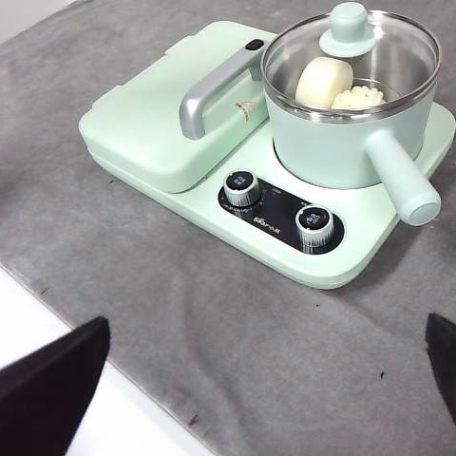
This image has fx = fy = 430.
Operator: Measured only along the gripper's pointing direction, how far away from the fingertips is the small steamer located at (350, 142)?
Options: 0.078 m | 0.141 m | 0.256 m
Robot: 0.256 m
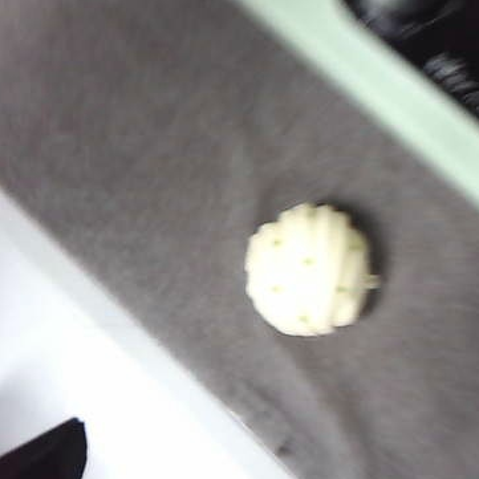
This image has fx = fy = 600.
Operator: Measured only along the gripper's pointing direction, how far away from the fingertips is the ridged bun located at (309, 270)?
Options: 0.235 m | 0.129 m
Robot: 0.129 m
